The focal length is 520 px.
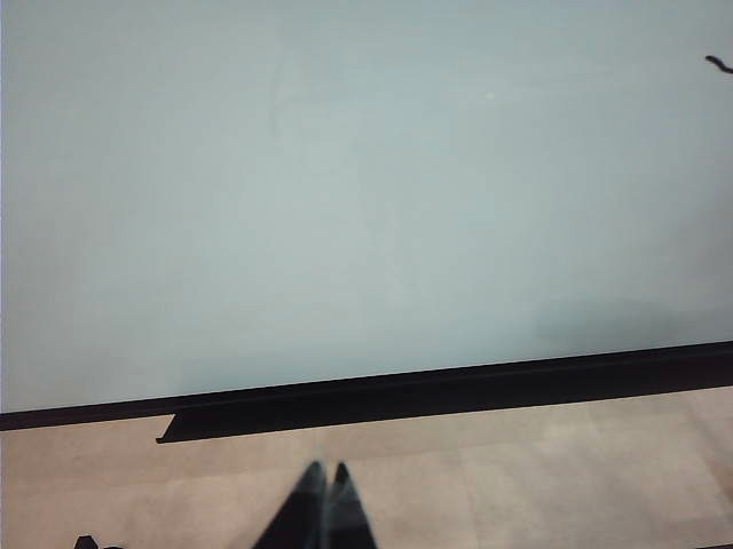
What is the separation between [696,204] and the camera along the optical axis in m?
0.428

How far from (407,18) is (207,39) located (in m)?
0.137

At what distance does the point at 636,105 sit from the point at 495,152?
0.107 m

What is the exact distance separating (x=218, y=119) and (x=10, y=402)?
1.181 ft

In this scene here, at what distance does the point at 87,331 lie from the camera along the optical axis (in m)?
0.470

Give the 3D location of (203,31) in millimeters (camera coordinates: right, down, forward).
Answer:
(-117, -166, 355)

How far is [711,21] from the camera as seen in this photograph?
1.186 ft

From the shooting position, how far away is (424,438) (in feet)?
1.391

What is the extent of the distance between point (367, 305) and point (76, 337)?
0.265 metres

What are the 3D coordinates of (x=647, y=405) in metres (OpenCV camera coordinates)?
(0.224, 0.107, 0.432)

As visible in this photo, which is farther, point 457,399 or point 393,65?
point 457,399

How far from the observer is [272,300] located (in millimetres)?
460

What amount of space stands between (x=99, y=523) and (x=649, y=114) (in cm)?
51.4

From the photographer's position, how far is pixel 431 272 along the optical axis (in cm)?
45.1

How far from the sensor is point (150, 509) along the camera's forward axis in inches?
15.59

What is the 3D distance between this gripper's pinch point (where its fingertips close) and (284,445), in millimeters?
360

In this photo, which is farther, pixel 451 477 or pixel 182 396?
pixel 182 396

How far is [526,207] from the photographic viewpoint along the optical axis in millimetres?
424

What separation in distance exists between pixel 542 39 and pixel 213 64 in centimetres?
23.0

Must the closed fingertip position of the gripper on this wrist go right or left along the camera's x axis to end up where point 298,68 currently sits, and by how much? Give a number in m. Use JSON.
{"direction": "left", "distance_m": 0.046}

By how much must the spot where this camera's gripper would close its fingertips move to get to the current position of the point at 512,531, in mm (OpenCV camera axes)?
(102, 135, 259)

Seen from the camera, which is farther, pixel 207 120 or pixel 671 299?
pixel 671 299

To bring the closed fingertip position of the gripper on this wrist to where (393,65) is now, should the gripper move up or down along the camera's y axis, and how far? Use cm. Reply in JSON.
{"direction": "up", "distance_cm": 18.7}

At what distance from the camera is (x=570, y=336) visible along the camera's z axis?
0.490m

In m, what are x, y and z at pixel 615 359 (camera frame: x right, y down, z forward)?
(0.220, 0.077, 0.479)
